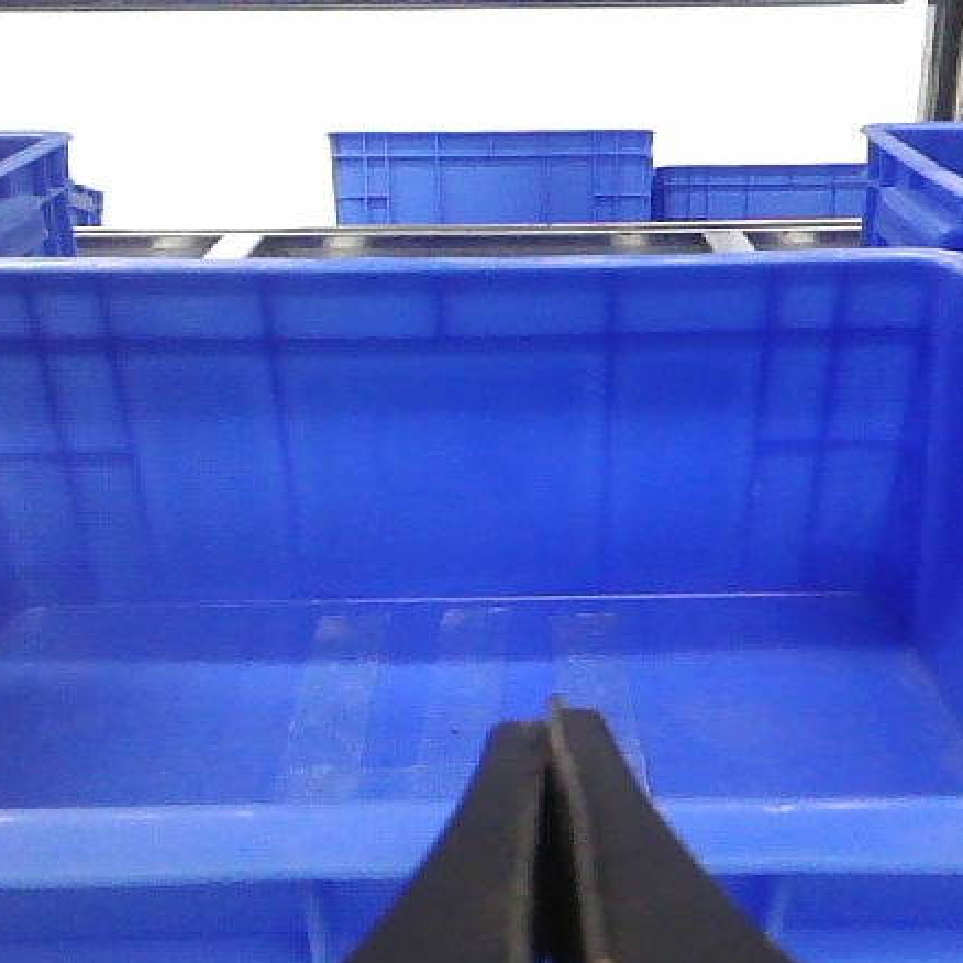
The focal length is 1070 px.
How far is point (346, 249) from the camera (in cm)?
101.1
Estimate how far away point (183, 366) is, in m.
0.431
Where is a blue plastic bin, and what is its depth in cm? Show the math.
Location: (394, 176)
Opposite edges: (335, 179), (652, 176)
Span in the image = √((652 − 335)² + (179 − 176)²) = 317 px
True span ≈ 36.8 cm
Depth = focal length × true span ÷ span in the image = 1070 × 36.8 ÷ 317 = 124.2 cm
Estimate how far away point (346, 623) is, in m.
0.470
